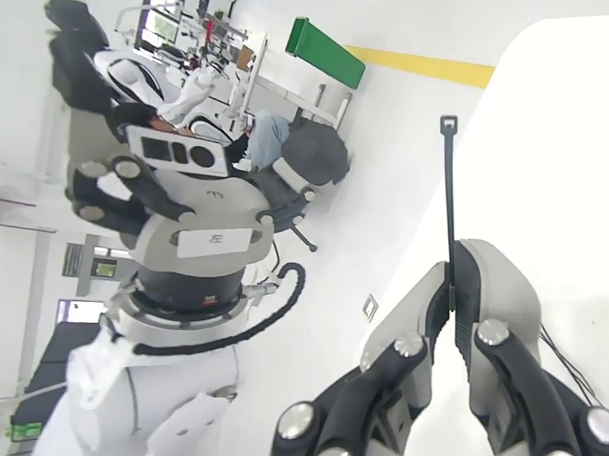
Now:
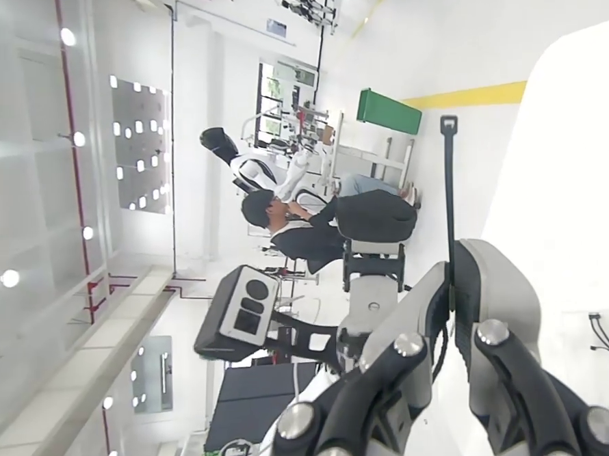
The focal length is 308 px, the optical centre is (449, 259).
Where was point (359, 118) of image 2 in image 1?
[289, 50]
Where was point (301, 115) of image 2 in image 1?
[209, 25]
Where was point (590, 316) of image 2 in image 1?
hidden
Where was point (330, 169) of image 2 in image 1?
[242, 100]
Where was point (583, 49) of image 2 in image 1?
[563, 39]
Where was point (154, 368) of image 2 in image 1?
out of view
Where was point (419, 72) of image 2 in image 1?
[368, 20]
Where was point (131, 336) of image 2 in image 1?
out of view
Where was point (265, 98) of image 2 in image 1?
out of view
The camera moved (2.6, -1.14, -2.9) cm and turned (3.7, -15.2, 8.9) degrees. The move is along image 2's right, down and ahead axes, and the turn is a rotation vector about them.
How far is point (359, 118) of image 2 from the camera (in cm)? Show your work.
In image 1: (289, 50)
Lens distortion: small
Corrected for the turn = (289, 50) rotated by (-3.7, 15.2, -8.9) degrees = (362, 114)
Shift in y = 114 - 118 = -4 px, too small to triangulate
Estimated depth ≈ 244.7 cm
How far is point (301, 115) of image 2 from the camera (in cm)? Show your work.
In image 1: (209, 25)
Lens distortion: small
Corrected for the turn = (209, 25) rotated by (-3.7, 15.2, -8.9) degrees = (302, 113)
Shift in y = 113 - 115 = -2 px, too small to triangulate
Estimated depth ≈ 538.7 cm
